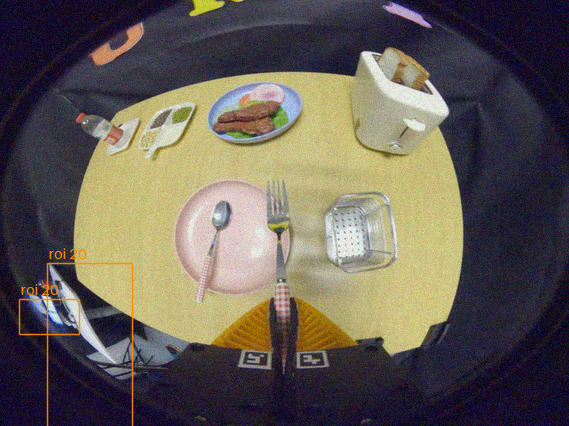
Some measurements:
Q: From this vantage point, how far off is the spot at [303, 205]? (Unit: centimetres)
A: 32 centimeters
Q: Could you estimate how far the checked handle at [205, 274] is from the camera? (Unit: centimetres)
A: 28 centimeters
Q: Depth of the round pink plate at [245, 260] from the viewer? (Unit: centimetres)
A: 30 centimeters
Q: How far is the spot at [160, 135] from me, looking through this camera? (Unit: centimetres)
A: 36 centimeters
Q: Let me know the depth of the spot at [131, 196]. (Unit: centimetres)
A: 34 centimeters
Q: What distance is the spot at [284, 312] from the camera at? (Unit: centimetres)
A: 11 centimeters
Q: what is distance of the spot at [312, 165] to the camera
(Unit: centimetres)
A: 33 centimeters
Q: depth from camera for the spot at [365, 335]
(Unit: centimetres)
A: 25 centimeters
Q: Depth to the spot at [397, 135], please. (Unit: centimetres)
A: 25 centimeters
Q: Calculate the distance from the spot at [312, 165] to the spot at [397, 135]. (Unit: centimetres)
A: 17 centimeters
